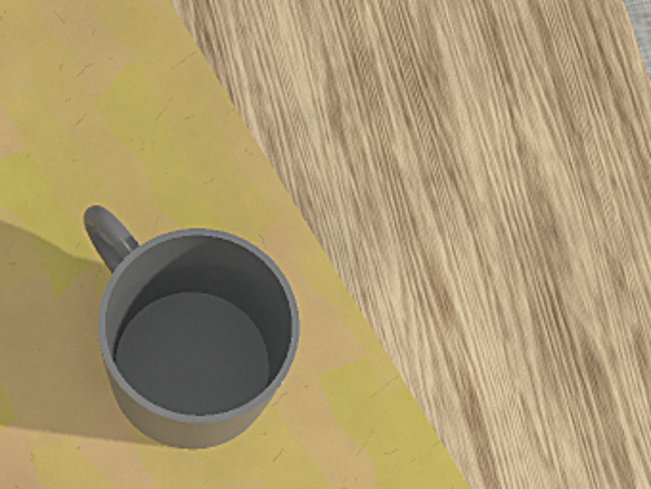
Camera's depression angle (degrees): 70°
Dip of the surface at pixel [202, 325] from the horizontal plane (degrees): 0°
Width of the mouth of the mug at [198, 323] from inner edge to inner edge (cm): 8.4 cm
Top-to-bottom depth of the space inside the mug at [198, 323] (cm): 7.8 cm
